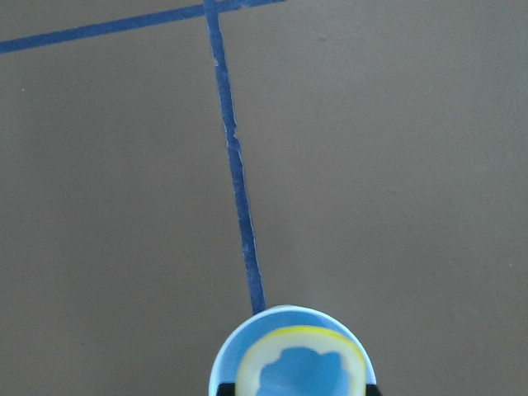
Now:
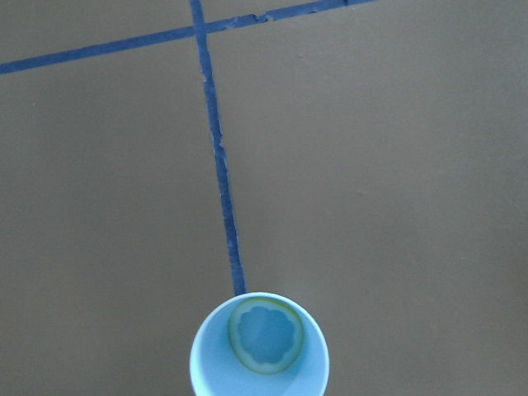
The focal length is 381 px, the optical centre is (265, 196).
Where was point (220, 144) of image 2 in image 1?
[234, 136]
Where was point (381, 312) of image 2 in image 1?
[419, 326]
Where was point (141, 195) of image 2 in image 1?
[144, 192]
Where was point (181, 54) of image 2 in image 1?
[191, 35]
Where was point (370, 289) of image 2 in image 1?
[406, 299]
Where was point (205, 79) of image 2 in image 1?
[216, 63]
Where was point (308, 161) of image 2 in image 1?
[334, 154]
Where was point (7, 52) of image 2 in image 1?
out of view
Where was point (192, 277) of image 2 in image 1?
[203, 286]
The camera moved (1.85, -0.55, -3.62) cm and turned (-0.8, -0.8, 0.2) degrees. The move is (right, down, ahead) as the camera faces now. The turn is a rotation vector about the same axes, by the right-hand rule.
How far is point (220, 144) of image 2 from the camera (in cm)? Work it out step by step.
In image 1: (234, 136)
Lens distortion: small
With the camera's turn undone = (234, 136) rotated by (0.8, 0.8, -0.2) degrees = (239, 131)
Disparity in x = 239 - 220 = 19 px
Pixels from centre = 239 - 265 = -26 px
Depth = (focal length × move right - pixels from centre × move ahead) / disparity = (381 × 1.85 - (-26) × (-3.62)) / 19 = (704.85 - 94.12) / 19 = 610.73 / 19 = 32.1 cm
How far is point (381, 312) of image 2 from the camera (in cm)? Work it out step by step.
In image 1: (419, 326)
Lens distortion: small
With the camera's turn undone = (419, 326) rotated by (0.8, 0.8, -0.2) degrees = (425, 320)
Disparity in x = 425 - 381 = 44 px
Pixels from centre = 425 - 265 = 160 px
Depth = (focal length × move right - pixels from centre × move ahead) / disparity = (381 × 1.85 - 160 × (-3.62)) / 44 = (704.85 - (-579.2)) / 44 = 1284.05 / 44 = 29.2 cm
